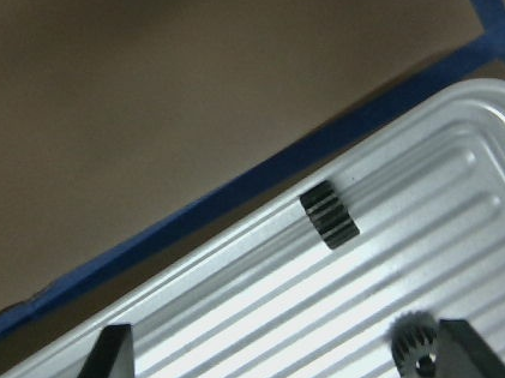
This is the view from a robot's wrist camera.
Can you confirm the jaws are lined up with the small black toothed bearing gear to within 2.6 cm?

no

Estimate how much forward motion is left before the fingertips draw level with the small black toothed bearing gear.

4.7 cm forward.

